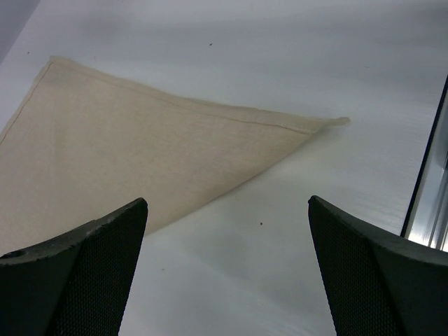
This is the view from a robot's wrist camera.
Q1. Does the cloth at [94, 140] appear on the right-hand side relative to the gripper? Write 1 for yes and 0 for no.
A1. 0

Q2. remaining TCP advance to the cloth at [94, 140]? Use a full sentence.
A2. The cloth at [94, 140] lies ahead of the gripper tips, along the gripper axis, by 158mm.

